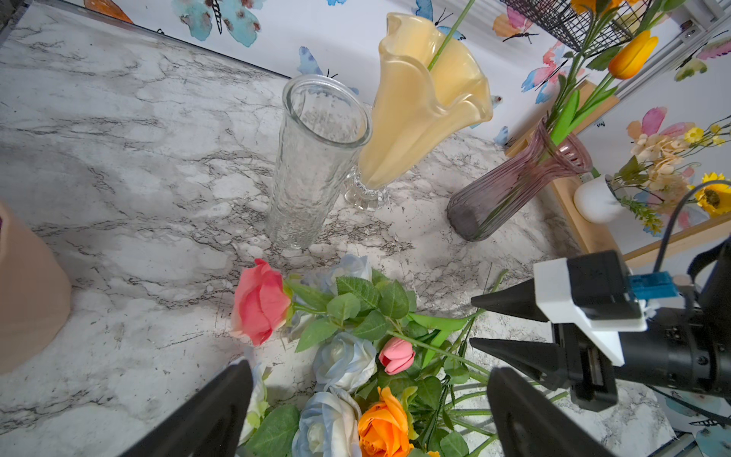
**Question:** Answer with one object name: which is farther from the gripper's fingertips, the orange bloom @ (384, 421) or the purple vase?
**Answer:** The purple vase

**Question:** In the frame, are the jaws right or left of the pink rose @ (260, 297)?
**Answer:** Right

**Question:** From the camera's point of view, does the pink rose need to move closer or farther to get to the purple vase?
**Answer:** Farther

